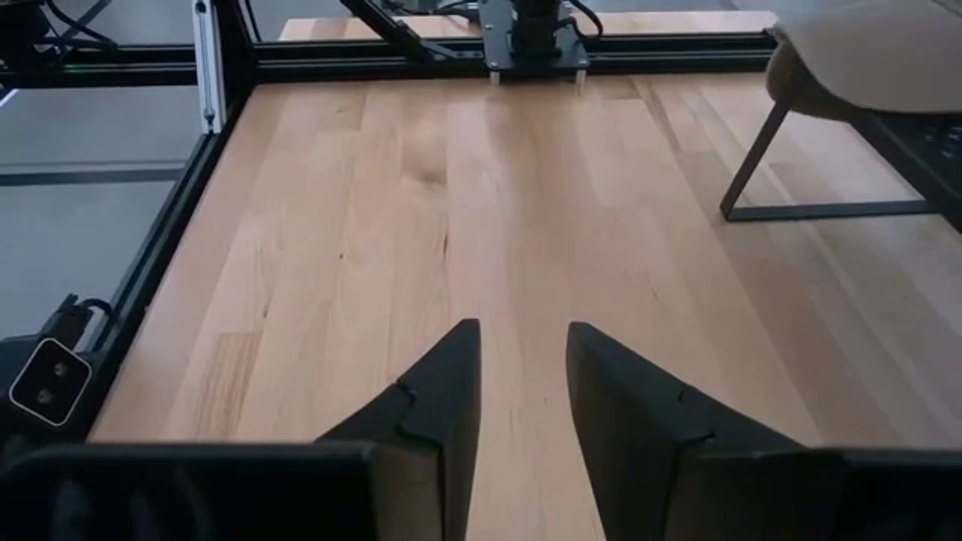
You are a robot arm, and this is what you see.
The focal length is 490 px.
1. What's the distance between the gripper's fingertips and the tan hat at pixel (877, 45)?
It's 12.8in.
